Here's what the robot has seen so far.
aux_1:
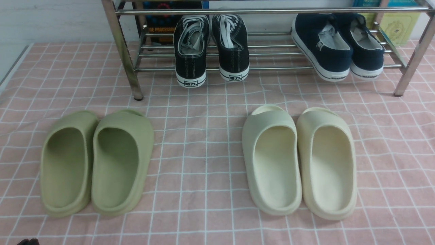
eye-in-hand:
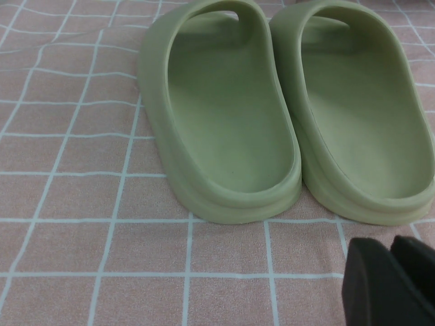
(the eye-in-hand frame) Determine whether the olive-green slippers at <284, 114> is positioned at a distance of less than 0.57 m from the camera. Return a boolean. true
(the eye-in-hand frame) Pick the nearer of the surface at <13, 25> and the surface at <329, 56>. Looks like the surface at <329, 56>.
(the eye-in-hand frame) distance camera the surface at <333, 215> I'd estimate 0.265 m.
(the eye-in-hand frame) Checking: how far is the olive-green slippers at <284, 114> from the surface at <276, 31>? roughly 0.082 m
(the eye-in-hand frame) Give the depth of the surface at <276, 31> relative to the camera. Its depth is about 0.322 m.
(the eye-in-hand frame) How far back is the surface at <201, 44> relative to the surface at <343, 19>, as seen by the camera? I'd say 0.051 m.
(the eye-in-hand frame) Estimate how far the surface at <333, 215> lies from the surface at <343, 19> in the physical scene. approx 0.156 m
